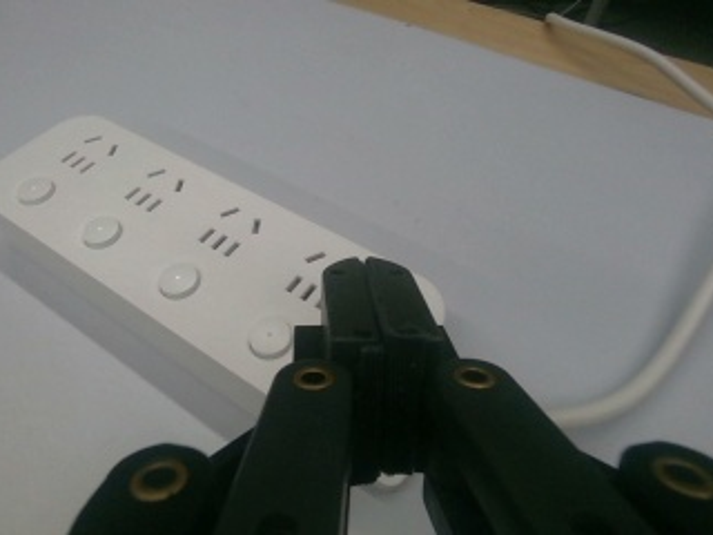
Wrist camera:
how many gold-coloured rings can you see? four of them
Between point (161, 25) and the round button at pixel (179, 277), what's closest to the camera? the round button at pixel (179, 277)
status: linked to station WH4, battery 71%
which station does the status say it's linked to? it's linked to station WH4.
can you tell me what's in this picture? a closed black gripper is in front of a white power strip with round buttons, lying on a pale surface with a white cable off to the right.
Say the depth of point (569, 362). Report lengths in mm. 200 mm
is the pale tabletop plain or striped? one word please plain
